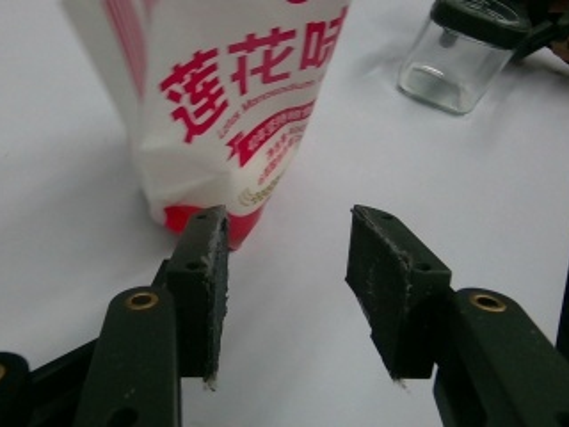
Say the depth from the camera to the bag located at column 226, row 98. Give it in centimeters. 13.8
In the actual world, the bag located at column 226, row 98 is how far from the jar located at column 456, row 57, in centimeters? 26.7
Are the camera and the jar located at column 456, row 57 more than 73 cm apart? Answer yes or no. No
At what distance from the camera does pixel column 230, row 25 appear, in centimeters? 11.9
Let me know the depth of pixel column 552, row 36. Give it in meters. 0.396
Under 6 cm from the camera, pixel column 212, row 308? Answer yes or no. No
